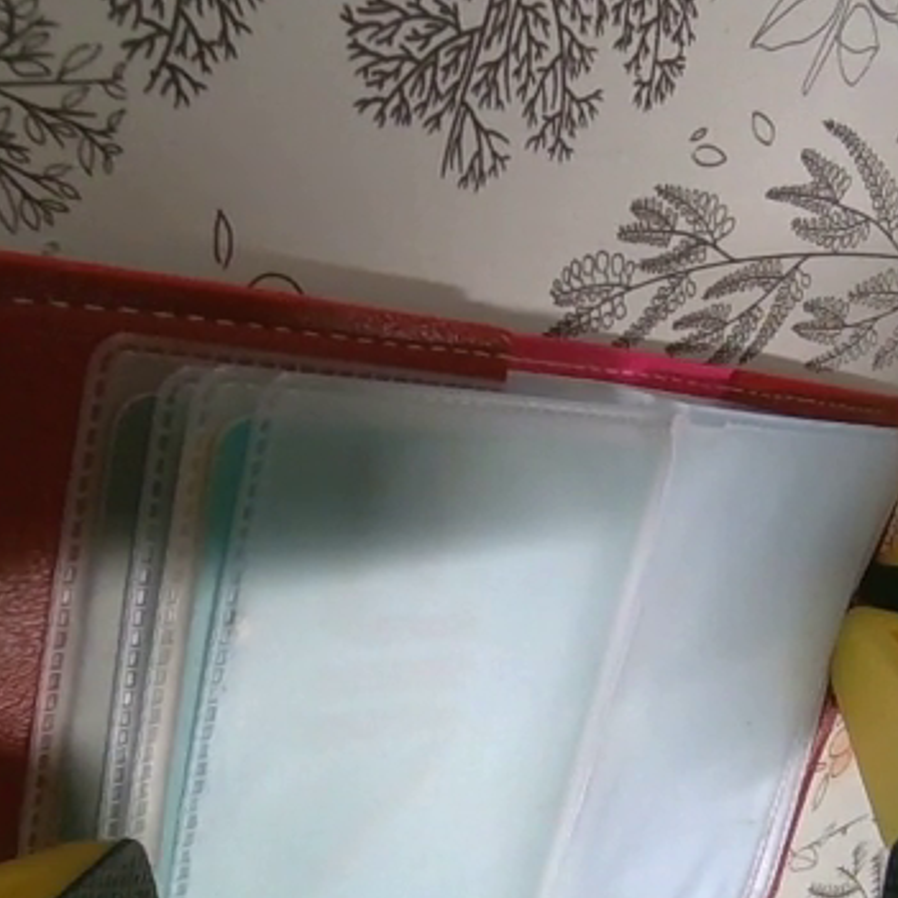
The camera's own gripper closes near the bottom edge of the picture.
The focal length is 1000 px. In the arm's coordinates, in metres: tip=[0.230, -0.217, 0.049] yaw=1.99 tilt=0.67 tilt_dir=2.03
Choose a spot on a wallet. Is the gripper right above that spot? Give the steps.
Wallet: at (425, 625)
Going straight down, the gripper lands at: (369, 745)
Error right in the picture: about 0.008 m
Error up in the picture: about 0.013 m
Picture right, in the arm's axes = (cos(yaw), sin(yaw)) = (cos(1.99), sin(1.99)) = (-0.407, 0.913)
Picture up, in the arm's axes = (-sin(yaw), cos(yaw)) = (-0.913, -0.407)
Move = error right * picture right + error up * picture up = 0.008 * (-0.407, 0.913) + 0.013 * (-0.913, -0.407) = (-0.015, 0.002) m
Goal = tip + move = (0.230, -0.217) + (-0.015, 0.002) = (0.215, -0.215) m
Length of the move = sqrt((-0.015)^2 + 0.002^2) = 0.015 m
Lined up (within 0.02 m)? 0.015 < 0.02, so yes
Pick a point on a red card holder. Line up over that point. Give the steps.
Red card holder: at (11, 331)
Going straight down, the gripper lands at: (369, 745)
Error right in the picture: about -0.027 m
Error up in the picture: about 0.050 m
Picture right, in the arm's axes = (cos(yaw), sin(yaw)) = (cos(1.99), sin(1.99)) = (-0.407, 0.913)
Picture up, in the arm's axes = (-sin(yaw), cos(yaw)) = (-0.913, -0.407)
Move = error right * picture right + error up * picture up = -0.027 * (-0.407, 0.913) + 0.050 * (-0.913, -0.407) = (-0.035, -0.045) m
Goal = tip + move = (0.230, -0.217) + (-0.035, -0.045) = (0.195, -0.262) m
Length of the move = sqrt((-0.035)^2 + (-0.045)^2) = 0.057 m
Already lined up (within 0.02 m)? 0.057 >= 0.02, so no
